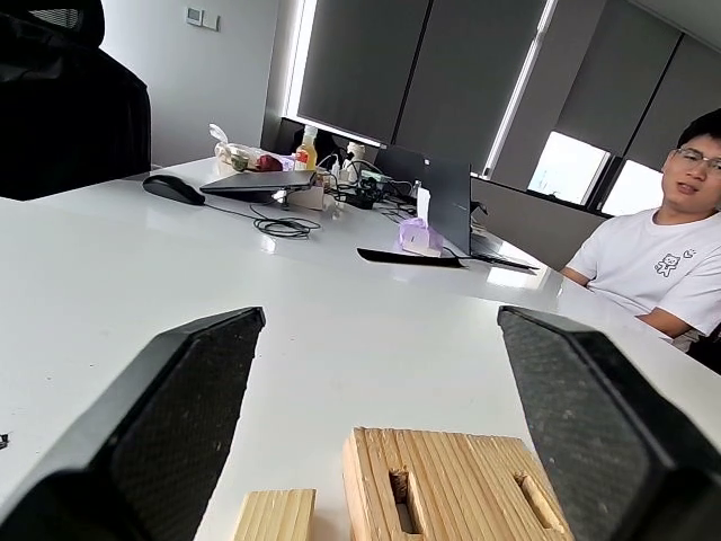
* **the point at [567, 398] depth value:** 6.7 centimeters
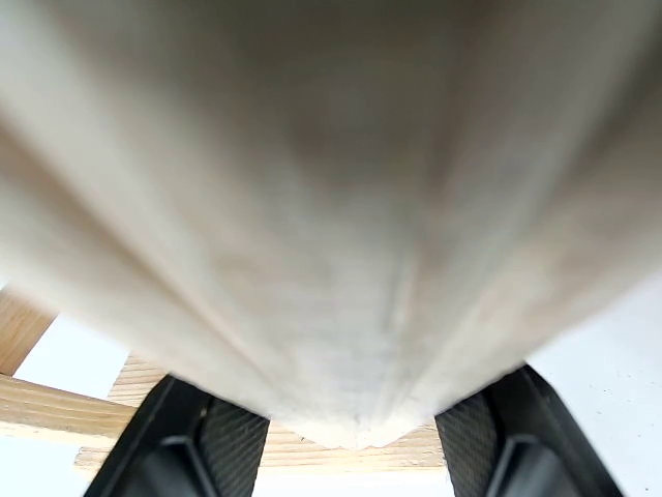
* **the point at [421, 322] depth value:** 5.2 centimeters
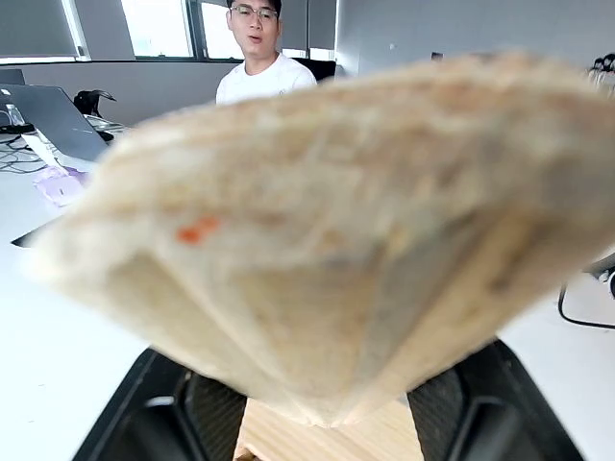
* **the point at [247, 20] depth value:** 90.3 centimeters
